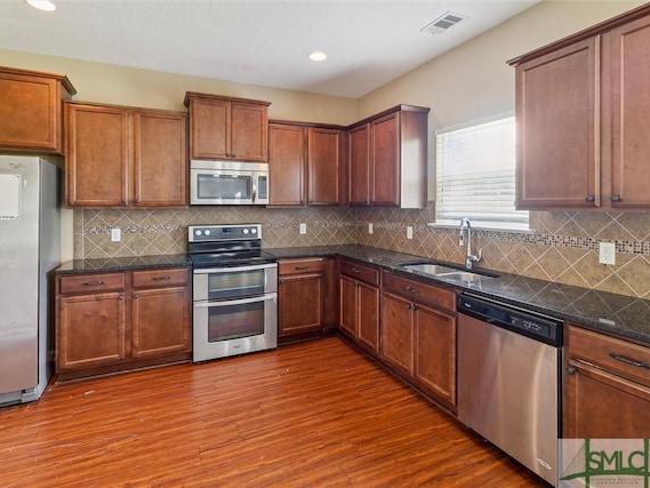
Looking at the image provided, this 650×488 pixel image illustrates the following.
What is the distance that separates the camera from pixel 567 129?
2.07 m

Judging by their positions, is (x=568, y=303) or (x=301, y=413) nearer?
(x=568, y=303)

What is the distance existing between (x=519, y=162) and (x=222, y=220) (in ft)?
9.62

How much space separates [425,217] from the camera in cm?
362

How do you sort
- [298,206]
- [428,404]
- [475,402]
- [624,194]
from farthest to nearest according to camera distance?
[298,206] → [428,404] → [475,402] → [624,194]

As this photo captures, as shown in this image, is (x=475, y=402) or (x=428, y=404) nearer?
(x=475, y=402)

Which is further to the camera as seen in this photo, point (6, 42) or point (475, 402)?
point (6, 42)

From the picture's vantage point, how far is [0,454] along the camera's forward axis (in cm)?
206

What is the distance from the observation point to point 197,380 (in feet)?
9.98

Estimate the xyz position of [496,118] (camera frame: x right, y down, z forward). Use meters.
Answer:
(1.33, -0.98, 2.85)

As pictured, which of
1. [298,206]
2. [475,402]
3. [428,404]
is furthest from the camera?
[298,206]

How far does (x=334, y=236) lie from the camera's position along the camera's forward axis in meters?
4.71

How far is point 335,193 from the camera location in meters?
4.35

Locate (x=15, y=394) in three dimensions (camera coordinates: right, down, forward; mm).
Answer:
(-2326, 1132, 2593)

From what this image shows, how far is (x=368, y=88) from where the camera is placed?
4.36 m

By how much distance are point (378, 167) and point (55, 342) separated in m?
3.34

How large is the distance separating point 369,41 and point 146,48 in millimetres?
1967

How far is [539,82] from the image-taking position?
220 centimetres

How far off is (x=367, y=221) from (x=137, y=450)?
336 centimetres

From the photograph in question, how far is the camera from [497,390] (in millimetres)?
2128

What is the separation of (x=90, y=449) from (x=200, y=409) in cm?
69

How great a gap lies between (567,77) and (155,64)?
3.45 meters

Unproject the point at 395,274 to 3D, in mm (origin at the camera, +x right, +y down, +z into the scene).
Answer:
(587, 257, 3021)
